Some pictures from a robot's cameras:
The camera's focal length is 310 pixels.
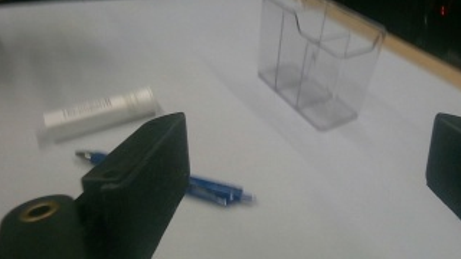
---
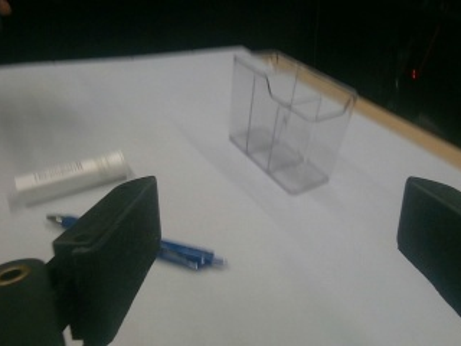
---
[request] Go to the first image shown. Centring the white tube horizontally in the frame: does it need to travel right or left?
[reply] right
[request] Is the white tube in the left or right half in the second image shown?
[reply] left
